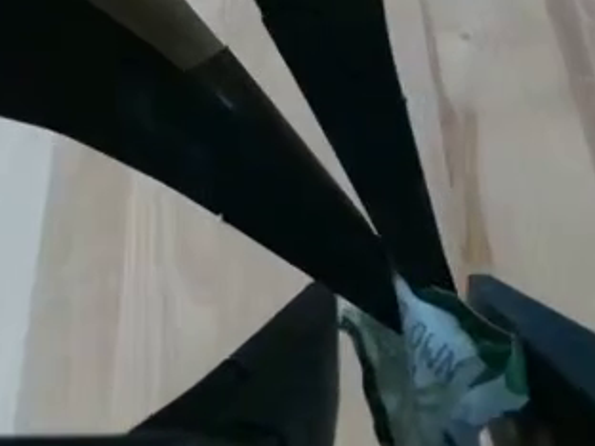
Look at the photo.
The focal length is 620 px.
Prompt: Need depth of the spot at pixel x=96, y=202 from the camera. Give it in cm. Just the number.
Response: 28.4

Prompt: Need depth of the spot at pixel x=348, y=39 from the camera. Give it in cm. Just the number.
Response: 7.3

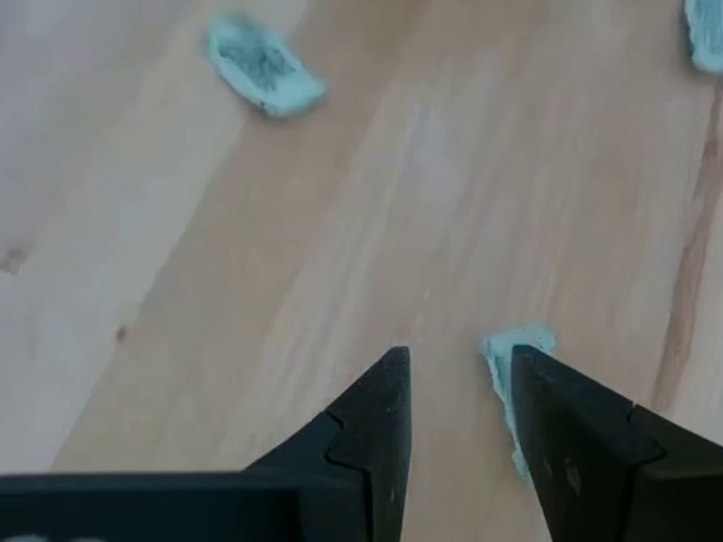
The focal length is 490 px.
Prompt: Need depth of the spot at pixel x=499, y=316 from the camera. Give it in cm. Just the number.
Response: 17.8

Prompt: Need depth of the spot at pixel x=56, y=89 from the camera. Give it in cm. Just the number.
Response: 21.0

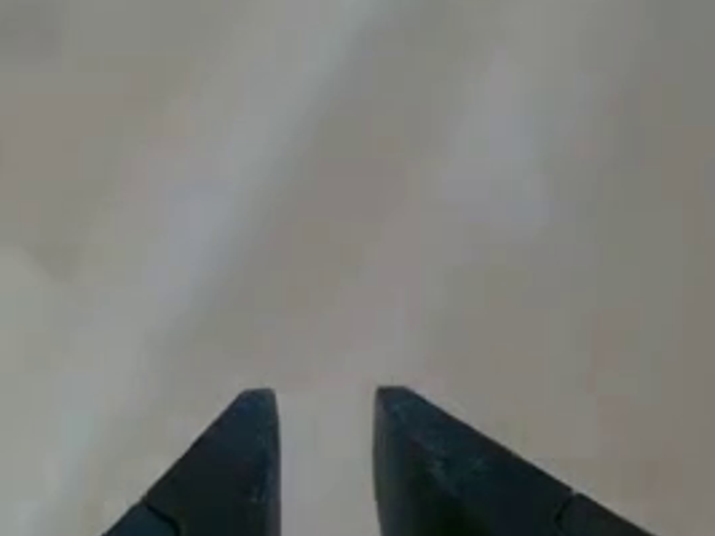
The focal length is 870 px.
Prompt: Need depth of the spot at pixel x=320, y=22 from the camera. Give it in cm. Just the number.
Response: 31.9

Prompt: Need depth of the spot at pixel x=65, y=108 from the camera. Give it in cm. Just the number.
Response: 30.3

